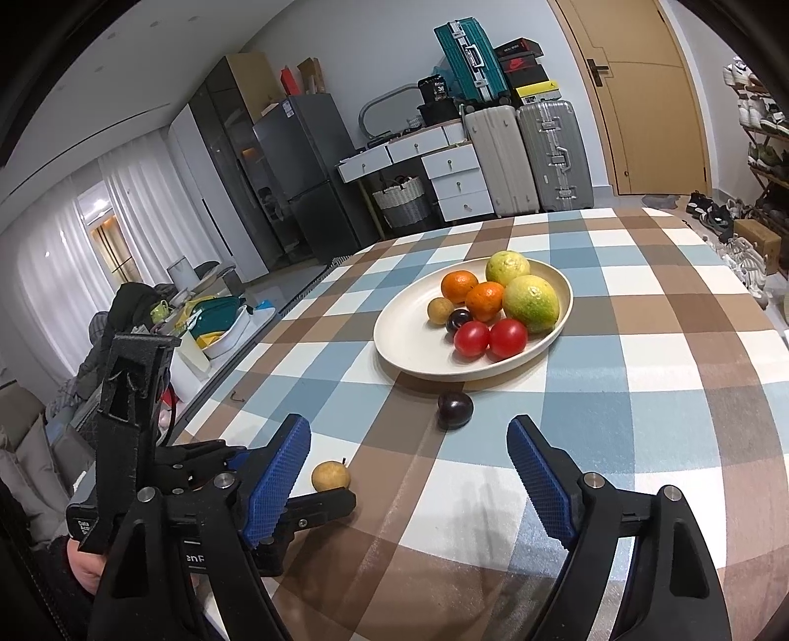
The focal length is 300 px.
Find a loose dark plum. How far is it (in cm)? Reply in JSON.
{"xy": [454, 409], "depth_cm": 20.4}
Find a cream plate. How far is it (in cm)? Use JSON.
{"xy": [394, 339], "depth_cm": 31.4}
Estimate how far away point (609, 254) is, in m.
0.318
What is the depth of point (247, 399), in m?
0.357
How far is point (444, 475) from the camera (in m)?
0.184
